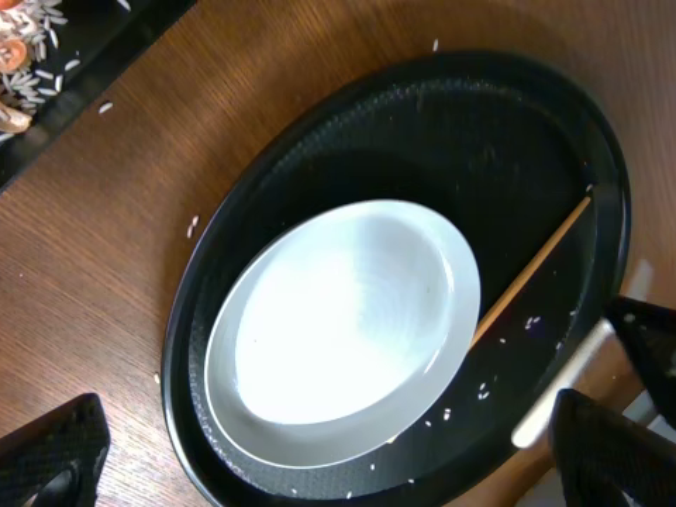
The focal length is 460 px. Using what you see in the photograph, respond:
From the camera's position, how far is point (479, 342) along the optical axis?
0.358 meters

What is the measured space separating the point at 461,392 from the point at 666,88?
28.1 cm

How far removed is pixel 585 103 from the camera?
0.965 ft

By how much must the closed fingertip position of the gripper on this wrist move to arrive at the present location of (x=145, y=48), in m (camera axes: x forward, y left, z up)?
(0.089, 0.076, 0.117)

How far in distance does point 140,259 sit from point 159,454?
0.426 feet

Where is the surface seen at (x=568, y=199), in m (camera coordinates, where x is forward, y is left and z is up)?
(0.339, -0.171, 0.040)

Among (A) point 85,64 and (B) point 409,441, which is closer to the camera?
(A) point 85,64

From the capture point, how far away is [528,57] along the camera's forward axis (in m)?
0.263

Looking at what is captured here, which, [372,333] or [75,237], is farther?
[372,333]

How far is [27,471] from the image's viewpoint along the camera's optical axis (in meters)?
0.070

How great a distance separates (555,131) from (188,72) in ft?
0.782

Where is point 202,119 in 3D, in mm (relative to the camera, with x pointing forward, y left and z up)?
(216, 64, 64)

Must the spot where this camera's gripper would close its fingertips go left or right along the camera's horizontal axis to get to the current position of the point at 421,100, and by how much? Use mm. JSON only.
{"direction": "right", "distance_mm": 49}

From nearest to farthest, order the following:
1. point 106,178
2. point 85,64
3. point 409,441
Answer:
point 85,64
point 106,178
point 409,441

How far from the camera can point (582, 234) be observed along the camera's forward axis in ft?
1.186

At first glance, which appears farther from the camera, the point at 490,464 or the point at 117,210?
the point at 490,464

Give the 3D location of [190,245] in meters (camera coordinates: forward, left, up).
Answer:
(0.237, 0.076, 0.004)

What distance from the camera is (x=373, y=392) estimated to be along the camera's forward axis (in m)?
0.323

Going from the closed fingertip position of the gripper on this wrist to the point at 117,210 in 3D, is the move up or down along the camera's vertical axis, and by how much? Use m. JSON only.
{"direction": "up", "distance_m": 0.054}

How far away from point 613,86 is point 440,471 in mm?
334

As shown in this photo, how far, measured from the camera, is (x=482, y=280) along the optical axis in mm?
334

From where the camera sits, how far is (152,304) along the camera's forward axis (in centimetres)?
24.0

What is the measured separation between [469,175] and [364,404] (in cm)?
17.3

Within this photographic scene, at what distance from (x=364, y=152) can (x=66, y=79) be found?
0.471ft

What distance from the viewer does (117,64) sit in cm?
18.5

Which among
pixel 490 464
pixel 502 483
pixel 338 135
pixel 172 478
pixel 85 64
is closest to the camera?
pixel 85 64

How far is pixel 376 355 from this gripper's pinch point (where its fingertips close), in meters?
0.224
